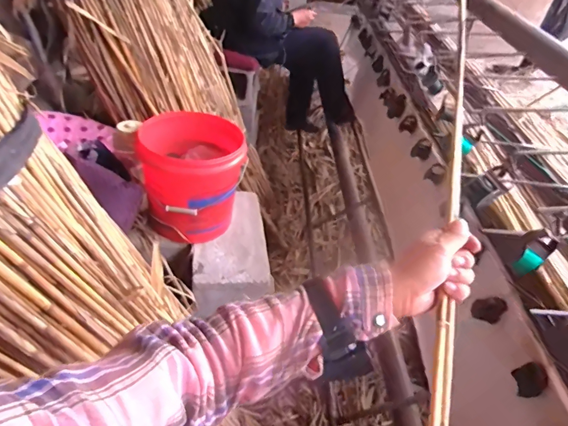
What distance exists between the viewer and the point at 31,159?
1.682ft

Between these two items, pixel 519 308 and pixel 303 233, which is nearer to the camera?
pixel 519 308

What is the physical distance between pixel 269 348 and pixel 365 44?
7.218ft

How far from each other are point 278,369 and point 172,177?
68.1cm

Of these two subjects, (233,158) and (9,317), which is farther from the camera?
(233,158)

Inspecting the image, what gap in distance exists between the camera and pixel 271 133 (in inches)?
103.58

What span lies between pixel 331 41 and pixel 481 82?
3.364ft

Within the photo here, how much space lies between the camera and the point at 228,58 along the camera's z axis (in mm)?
1852

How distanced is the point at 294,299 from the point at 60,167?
41.1cm

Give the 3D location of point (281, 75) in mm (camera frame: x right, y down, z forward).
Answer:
(-15, -923, 2712)

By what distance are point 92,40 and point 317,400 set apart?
1274mm

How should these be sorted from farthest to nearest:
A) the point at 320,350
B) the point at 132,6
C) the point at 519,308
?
the point at 132,6 → the point at 519,308 → the point at 320,350

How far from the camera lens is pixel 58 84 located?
48.50 inches

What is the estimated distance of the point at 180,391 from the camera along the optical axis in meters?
0.304

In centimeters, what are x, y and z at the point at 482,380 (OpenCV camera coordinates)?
(43.2, 36.5, 88.4)

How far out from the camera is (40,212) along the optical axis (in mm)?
512

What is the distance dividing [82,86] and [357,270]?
1.325m

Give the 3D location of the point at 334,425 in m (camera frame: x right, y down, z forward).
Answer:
(0.162, 0.677, 1.283)

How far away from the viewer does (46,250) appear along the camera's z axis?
51.0 centimetres

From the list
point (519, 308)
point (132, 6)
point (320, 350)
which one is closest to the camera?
point (320, 350)

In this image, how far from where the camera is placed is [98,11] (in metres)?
0.997

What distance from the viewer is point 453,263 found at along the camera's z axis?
42.1 cm

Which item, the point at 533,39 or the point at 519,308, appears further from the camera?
the point at 533,39
